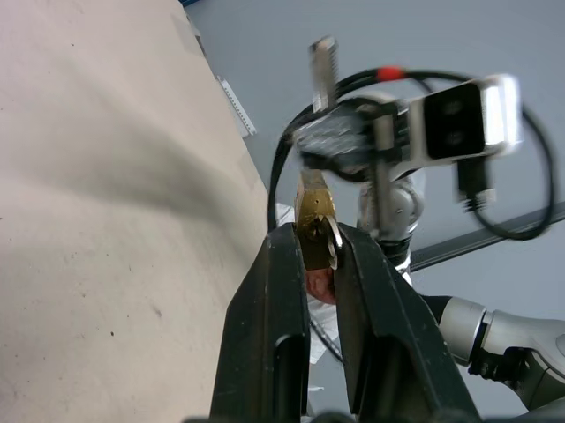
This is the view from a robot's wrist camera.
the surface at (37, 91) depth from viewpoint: 18.0 centimeters
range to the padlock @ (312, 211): 10.3 centimeters
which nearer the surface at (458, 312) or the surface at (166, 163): the surface at (166, 163)
